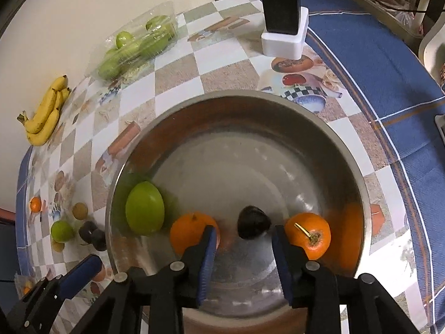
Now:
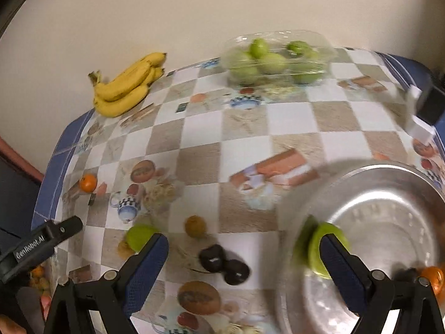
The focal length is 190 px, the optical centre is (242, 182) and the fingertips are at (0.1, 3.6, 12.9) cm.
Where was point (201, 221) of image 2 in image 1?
[82, 206]
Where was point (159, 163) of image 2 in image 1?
[65, 170]
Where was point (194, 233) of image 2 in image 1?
[77, 216]
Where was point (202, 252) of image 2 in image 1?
[80, 229]
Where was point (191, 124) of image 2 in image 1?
[79, 131]
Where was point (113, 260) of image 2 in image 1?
[56, 256]
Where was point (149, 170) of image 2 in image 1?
[61, 178]
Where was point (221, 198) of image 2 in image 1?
[92, 184]
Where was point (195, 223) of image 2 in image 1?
[75, 209]
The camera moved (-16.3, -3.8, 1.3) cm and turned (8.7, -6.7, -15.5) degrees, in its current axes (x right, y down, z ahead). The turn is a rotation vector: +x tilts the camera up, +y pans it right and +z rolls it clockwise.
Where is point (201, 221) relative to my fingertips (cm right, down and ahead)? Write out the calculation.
Match in image 1: (82, 206)
Lens distortion: too large to triangulate
Estimated depth ≈ 19.8 cm
Right of the camera ≈ -4.5 cm
Down from the camera ≈ 4.3 cm
Offset = (right, down, depth) - fingertips = (-4.5, 4.3, 19.8) - (0.1, 3.6, 12.9) = (-4.6, 0.7, 6.9) cm
Is that point where the fingertips would close? no
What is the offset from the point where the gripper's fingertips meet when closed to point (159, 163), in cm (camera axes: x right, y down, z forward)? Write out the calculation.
Match in image 1: (65, 170)
Lens distortion: too large to triangulate
Estimated depth ≈ 26.8 cm
Right of the camera ≈ -12.7 cm
Down from the camera ≈ -2.9 cm
Offset = (right, down, depth) - fingertips = (-12.7, -2.9, 26.8) - (0.1, 3.6, 12.9) = (-12.8, -6.5, 13.9) cm
Is that point where the fingertips would close? no
